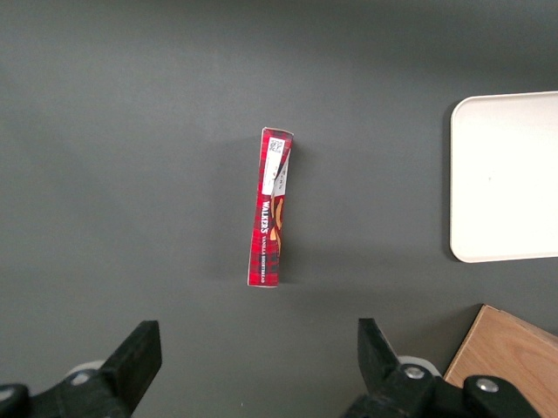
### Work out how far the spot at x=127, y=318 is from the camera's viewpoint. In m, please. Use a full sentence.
From where the picture was taken, the spot at x=127, y=318 is about 0.556 m away.

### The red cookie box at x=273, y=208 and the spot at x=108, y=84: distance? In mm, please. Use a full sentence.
The red cookie box at x=273, y=208 and the spot at x=108, y=84 sit about 315 mm from each other.

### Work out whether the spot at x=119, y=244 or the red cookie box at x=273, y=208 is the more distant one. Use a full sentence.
Between the spot at x=119, y=244 and the red cookie box at x=273, y=208, the object deeper in the scene is the spot at x=119, y=244.

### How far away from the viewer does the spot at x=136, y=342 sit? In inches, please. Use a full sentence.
In camera coordinates, the spot at x=136, y=342 has a depth of 5.0 in.

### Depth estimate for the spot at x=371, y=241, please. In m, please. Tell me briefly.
The spot at x=371, y=241 is at a depth of 0.545 m.

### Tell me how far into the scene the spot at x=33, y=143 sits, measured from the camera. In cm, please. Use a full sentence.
In camera coordinates, the spot at x=33, y=143 has a depth of 51.2 cm.

